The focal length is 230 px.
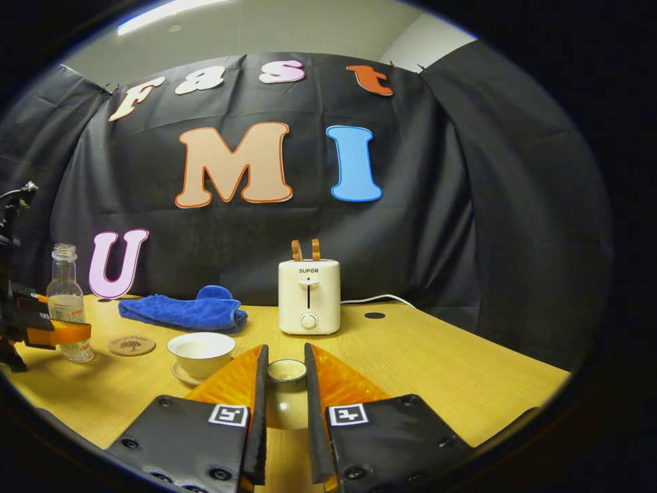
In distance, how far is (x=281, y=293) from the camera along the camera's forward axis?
0.432 meters

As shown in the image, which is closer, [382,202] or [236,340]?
[236,340]

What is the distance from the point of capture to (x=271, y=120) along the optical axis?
0.653 metres

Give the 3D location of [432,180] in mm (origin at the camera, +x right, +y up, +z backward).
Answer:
(364, 251, -666)

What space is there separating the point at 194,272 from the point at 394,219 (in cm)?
67.5

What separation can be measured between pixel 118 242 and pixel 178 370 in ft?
2.306

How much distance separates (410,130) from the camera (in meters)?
0.704

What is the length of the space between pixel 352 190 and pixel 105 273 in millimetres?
972

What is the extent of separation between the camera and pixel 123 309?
356mm

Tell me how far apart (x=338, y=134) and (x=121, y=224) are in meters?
0.880

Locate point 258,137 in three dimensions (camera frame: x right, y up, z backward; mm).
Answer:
(-219, 418, -634)

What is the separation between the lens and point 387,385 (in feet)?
0.715

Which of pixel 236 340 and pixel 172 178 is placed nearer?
pixel 236 340

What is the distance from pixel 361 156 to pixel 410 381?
706 millimetres

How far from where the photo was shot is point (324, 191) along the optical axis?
2.208ft

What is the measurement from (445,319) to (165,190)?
1.077 m

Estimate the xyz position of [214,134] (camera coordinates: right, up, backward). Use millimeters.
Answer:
(-371, 447, -596)

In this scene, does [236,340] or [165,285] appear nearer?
[236,340]

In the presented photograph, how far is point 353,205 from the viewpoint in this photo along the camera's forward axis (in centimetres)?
68.3

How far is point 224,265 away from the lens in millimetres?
652

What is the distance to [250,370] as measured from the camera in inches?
3.73
